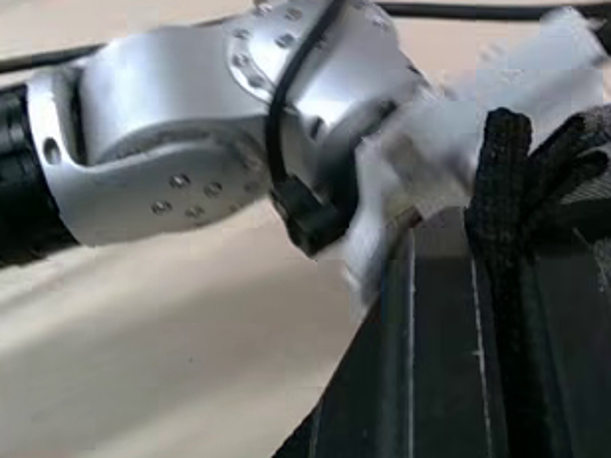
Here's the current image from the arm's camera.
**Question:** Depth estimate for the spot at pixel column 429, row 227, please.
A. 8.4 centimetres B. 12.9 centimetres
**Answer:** A

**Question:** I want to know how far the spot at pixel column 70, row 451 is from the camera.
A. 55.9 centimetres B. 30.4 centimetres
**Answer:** B

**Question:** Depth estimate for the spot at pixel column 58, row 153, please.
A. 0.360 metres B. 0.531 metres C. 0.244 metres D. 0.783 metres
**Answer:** C

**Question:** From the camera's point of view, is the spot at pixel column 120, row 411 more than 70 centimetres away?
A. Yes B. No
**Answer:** B

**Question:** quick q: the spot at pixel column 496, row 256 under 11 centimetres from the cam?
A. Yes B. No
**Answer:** A

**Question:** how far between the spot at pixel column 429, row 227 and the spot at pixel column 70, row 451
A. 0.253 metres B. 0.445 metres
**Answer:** A

